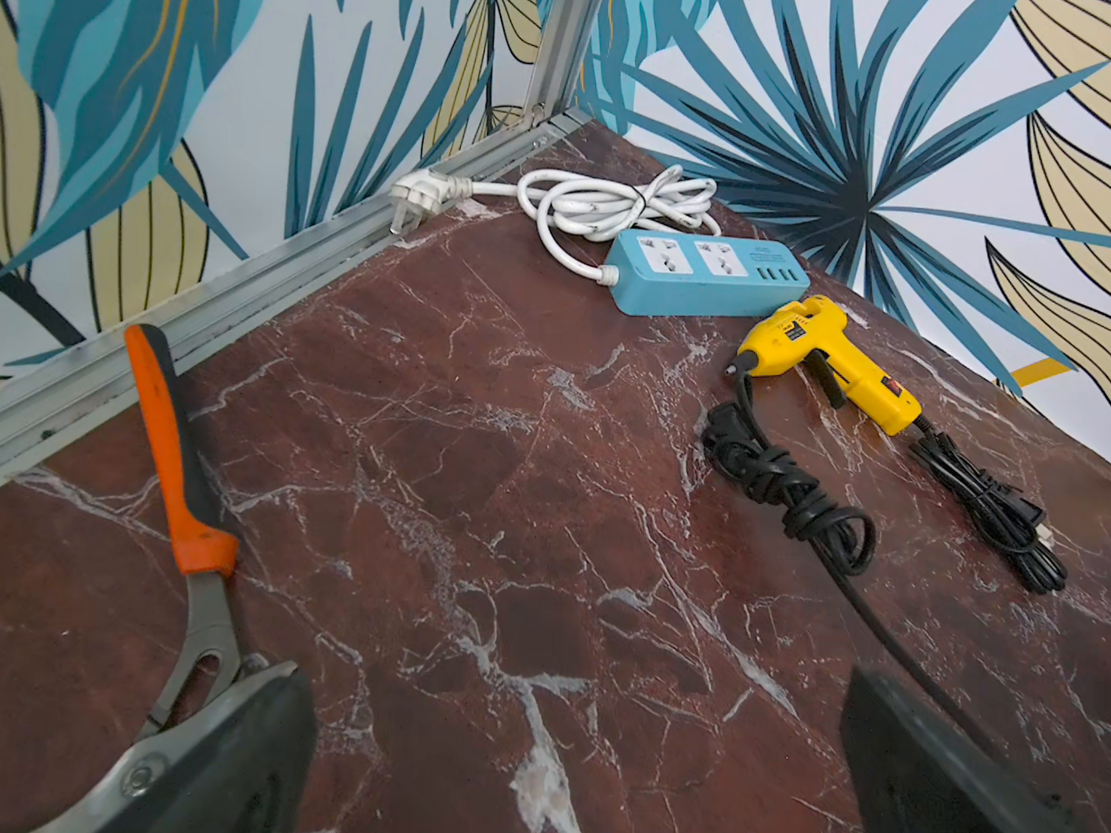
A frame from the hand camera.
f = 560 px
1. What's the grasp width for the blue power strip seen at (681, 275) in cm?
~5.6 cm
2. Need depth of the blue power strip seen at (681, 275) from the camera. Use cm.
~38.0 cm
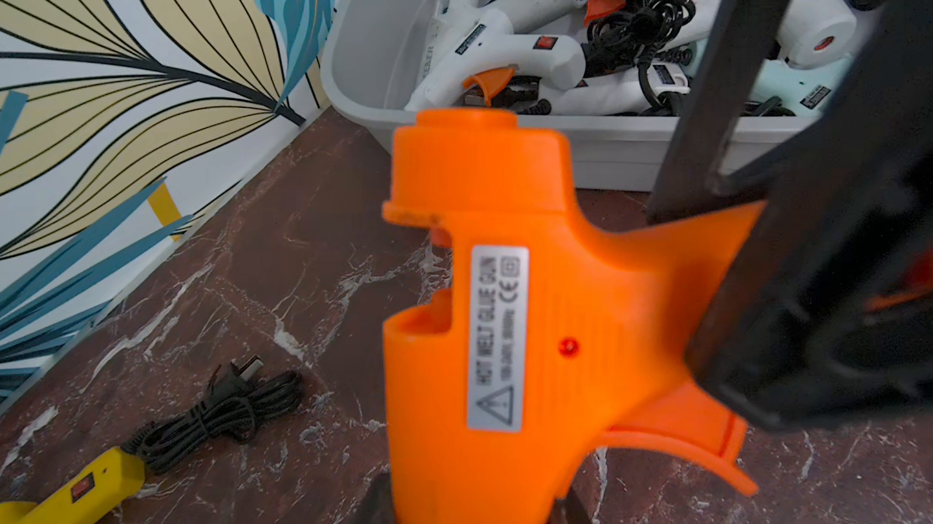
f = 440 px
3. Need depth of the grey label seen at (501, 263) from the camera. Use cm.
~6.7 cm
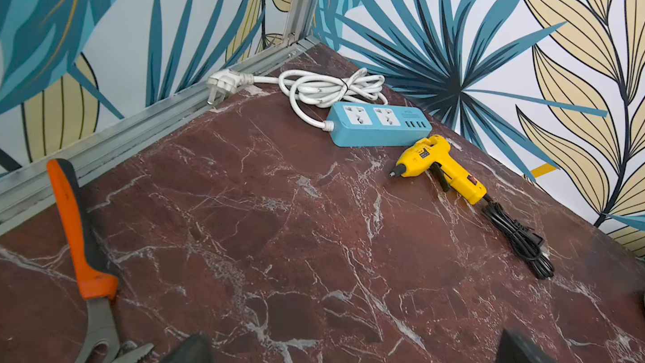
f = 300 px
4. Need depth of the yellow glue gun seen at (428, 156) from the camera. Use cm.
~41.4 cm
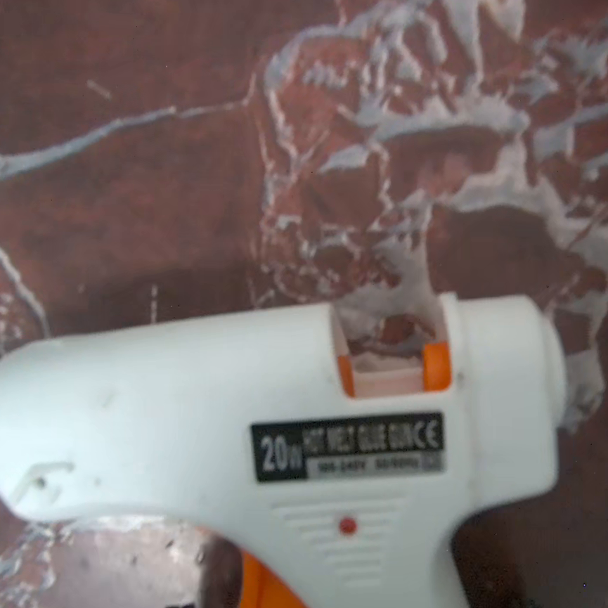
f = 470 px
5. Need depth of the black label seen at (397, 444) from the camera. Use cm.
~7.0 cm
